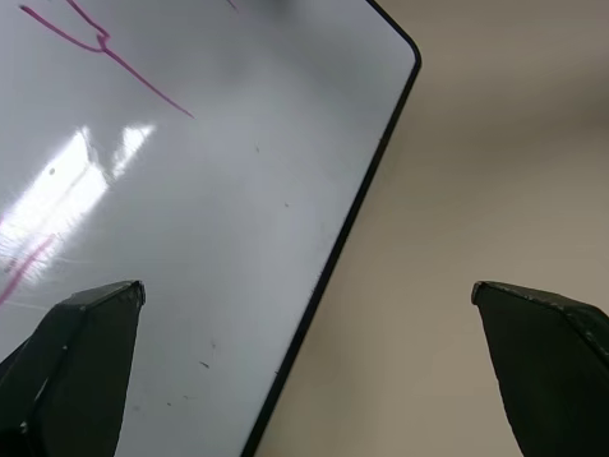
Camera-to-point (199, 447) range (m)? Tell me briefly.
It's 0.142 meters away.

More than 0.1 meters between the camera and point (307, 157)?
Yes.

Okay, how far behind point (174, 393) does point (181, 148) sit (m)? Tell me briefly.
About 0.029 meters.

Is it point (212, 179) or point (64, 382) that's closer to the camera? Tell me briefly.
Point (64, 382) is closer to the camera.

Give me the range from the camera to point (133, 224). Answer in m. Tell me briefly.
About 0.154 meters from the camera.

